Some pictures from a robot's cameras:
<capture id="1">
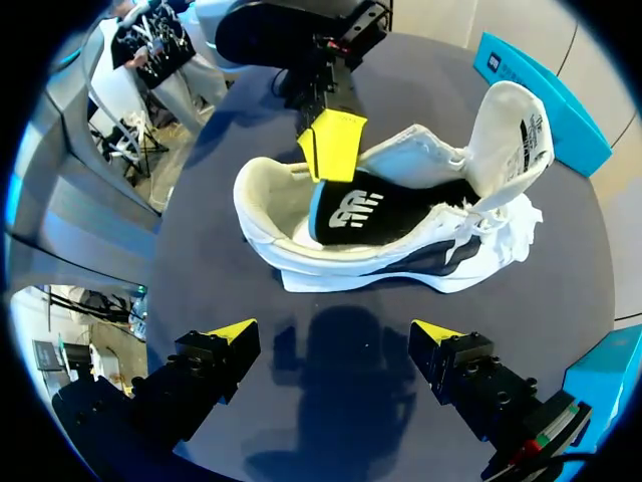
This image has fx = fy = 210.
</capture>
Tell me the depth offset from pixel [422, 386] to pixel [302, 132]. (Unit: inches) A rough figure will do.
-2
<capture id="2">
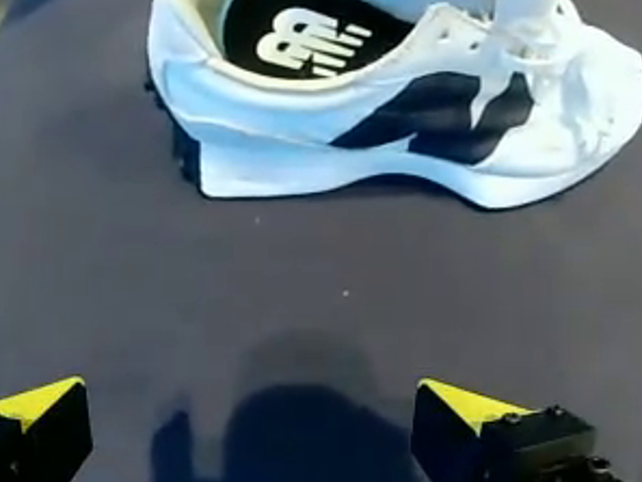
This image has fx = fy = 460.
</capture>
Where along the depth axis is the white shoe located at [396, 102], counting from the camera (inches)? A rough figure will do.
7
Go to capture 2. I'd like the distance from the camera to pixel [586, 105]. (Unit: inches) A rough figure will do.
8
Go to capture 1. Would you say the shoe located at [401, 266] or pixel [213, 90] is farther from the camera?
pixel [213, 90]
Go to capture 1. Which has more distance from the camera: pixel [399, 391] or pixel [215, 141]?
pixel [215, 141]
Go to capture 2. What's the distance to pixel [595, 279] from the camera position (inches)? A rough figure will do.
9
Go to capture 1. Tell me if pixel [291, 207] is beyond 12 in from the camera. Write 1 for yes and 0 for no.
0
